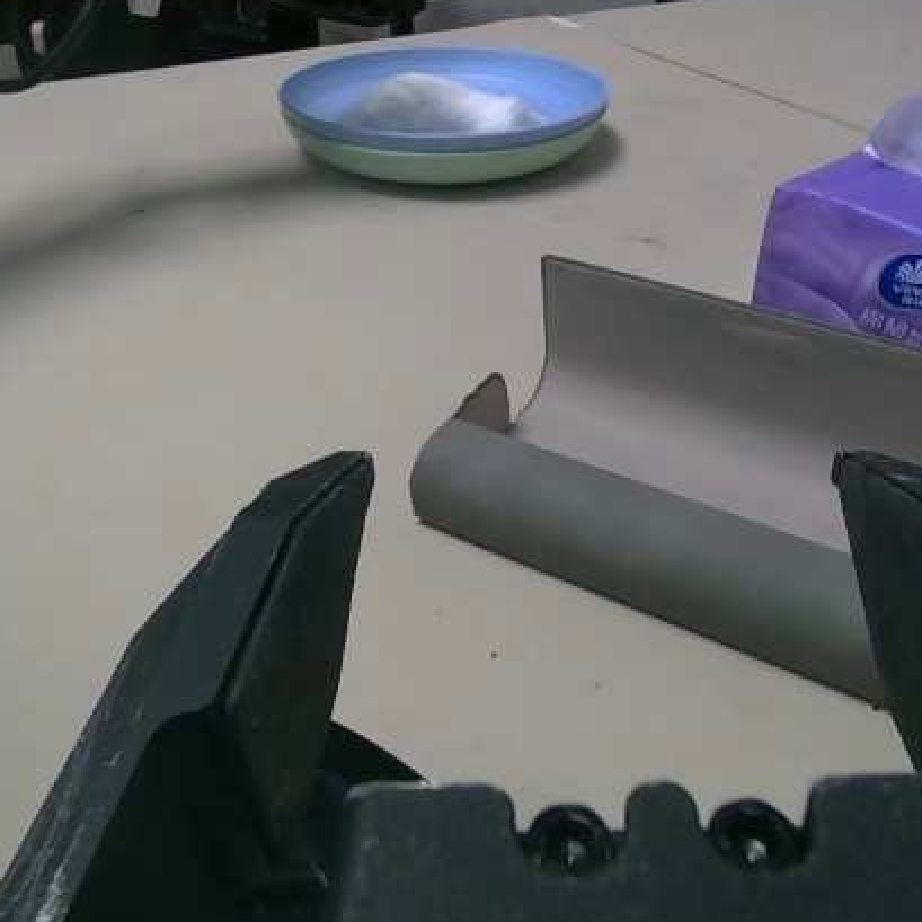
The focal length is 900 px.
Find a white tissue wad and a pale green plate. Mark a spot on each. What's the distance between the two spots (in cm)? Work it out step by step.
White tissue wad: at (411, 102), depth: about 57.9 cm
Pale green plate: at (440, 170), depth: about 45.9 cm
Gap in the image plane: about 8.2 cm
Depth gap = 57.9 - 45.9 = 12.0 cm
Straight-line distance = sqrt(gap in the image plane^2 + depth gap^2) = sqrt(8.2^2 + 12.0^2) = 14.5 cm
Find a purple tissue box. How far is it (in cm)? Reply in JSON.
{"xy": [875, 249], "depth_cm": 30.8}
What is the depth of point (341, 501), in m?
0.111
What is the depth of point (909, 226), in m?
0.299
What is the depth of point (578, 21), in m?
0.839
